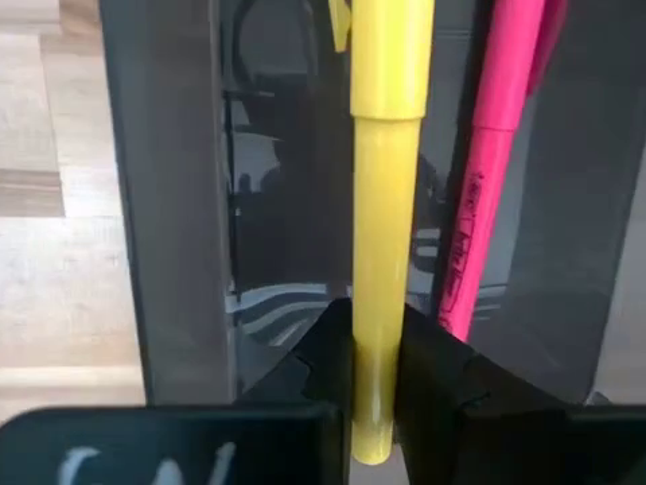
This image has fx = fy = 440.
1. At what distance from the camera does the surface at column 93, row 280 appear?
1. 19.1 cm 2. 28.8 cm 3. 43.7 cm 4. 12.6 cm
4.
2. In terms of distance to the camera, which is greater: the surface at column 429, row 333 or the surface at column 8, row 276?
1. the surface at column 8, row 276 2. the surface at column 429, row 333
1.
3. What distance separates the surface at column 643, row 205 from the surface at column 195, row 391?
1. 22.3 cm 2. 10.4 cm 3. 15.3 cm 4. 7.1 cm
3.
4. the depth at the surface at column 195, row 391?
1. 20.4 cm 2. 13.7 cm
2.
